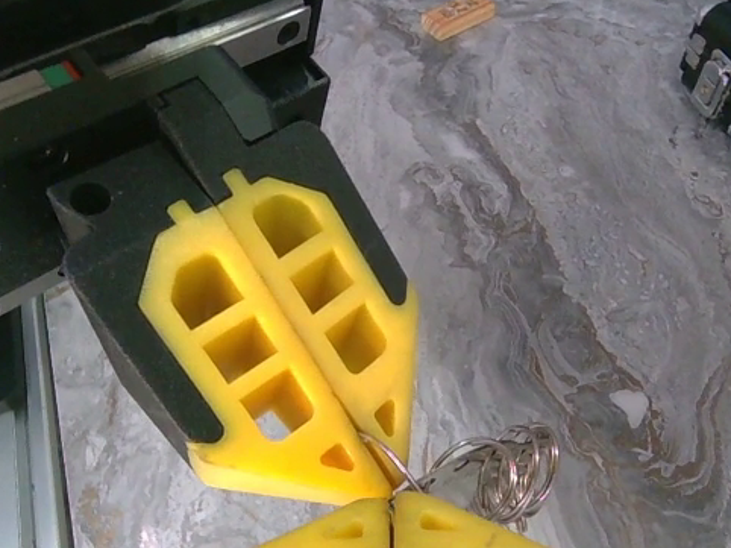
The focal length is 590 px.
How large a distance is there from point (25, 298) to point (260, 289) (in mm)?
60

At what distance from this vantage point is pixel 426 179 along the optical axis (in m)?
0.427

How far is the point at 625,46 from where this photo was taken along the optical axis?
0.496m

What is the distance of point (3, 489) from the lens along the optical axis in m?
0.322

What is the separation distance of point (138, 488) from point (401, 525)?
27.6cm

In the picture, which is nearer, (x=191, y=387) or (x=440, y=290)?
(x=191, y=387)

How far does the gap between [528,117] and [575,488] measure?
28.4 cm

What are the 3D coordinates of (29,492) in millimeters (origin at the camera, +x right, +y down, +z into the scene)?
(-183, 119, 321)

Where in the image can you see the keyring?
(508, 469)

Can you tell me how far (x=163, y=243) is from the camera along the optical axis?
9.7 centimetres

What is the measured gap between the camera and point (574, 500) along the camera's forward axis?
11.00 inches

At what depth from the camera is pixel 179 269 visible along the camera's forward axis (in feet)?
0.320

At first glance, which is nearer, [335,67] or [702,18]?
[702,18]

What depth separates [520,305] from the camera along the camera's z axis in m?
0.352

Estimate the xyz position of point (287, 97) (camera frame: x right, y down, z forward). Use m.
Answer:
(-0.018, -0.041, 0.142)

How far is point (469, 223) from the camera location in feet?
1.301

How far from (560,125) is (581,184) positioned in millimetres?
64

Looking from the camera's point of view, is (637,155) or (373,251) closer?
(373,251)
